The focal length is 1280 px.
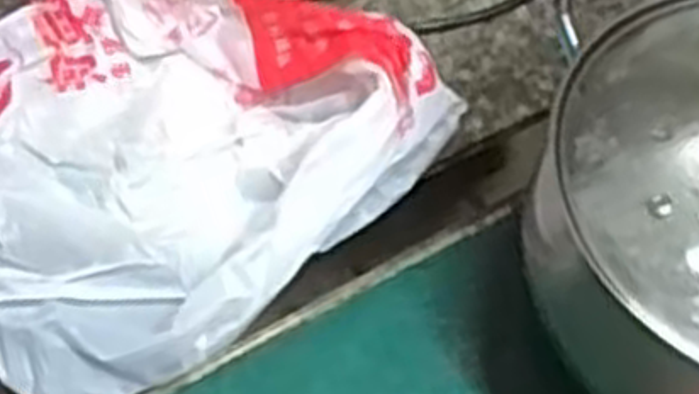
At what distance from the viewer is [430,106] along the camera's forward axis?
73.6 cm

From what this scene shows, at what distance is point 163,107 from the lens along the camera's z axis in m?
0.733

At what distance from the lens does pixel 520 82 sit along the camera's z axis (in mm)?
793

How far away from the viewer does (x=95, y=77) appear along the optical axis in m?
0.764

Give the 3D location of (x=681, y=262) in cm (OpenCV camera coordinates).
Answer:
(14.0, 2.8, 55.6)

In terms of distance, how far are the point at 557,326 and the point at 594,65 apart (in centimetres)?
13.0

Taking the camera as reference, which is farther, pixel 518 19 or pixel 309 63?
pixel 518 19

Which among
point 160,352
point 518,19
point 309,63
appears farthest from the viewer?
point 518,19

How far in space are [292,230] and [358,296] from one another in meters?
0.050

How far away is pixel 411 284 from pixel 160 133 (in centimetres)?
16.3

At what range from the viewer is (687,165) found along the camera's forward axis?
1.908 feet

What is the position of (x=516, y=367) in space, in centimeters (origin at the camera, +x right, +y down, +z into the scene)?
(8.6, 8.9, 67.3)

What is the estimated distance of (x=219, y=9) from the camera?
768mm

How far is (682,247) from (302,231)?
0.676ft

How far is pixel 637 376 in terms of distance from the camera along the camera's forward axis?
612 mm

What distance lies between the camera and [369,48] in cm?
71.2

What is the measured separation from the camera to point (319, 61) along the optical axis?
2.409 feet

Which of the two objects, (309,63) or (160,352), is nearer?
(160,352)

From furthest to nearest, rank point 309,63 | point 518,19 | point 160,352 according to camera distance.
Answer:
point 518,19 > point 309,63 > point 160,352

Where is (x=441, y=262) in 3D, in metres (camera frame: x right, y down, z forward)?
(0.050, 0.035, 0.700)

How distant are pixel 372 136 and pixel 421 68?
0.063 m

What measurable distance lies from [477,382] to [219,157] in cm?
19.2
